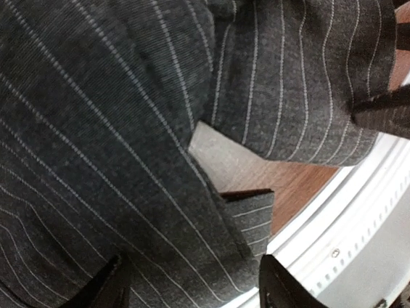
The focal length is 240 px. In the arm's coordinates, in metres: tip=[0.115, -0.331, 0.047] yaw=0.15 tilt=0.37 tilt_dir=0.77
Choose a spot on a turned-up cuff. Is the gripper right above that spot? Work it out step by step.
Turned-up cuff: at (247, 210)
Spot straight below the gripper: (194, 267)
Gap right in the picture ~ 0.045 m
Gap up in the picture ~ 0.001 m
Picture right, in the arm's axes = (cos(yaw), sin(yaw)) = (cos(0.15), sin(0.15)) = (0.989, 0.149)
Picture up, in the arm's axes = (-sin(yaw), cos(yaw)) = (-0.149, 0.989)
Move = gap right * picture right + gap up * picture up = 0.045 * (0.989, 0.149) + 0.001 * (-0.149, 0.989) = (0.044, 0.008) m
Goal = tip + move = (0.115, -0.331) + (0.044, 0.008) = (0.159, -0.323) m
Length of the move = sqrt(0.044**2 + 0.008**2) = 0.045 m
Lined up (within 0.02 m)? 0.045 >= 0.02, so no
